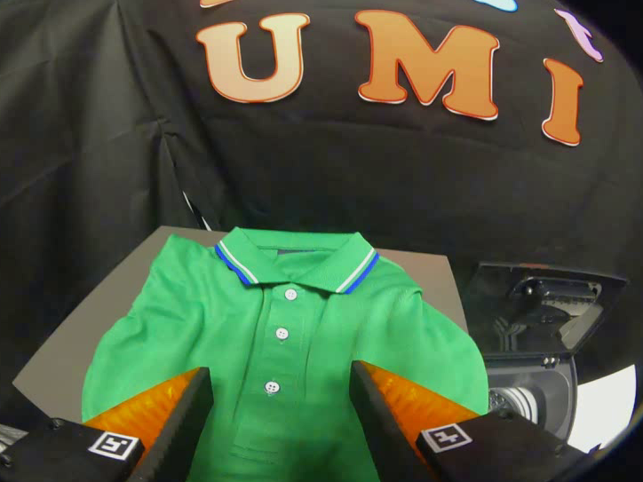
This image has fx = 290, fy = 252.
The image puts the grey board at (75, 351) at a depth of 18 cm.
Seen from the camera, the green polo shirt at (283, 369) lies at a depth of 18 cm.
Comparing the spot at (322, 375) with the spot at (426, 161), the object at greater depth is the spot at (426, 161).
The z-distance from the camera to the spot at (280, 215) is 102 cm.
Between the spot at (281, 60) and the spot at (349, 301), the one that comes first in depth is the spot at (349, 301).
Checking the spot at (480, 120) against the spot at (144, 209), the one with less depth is the spot at (480, 120).
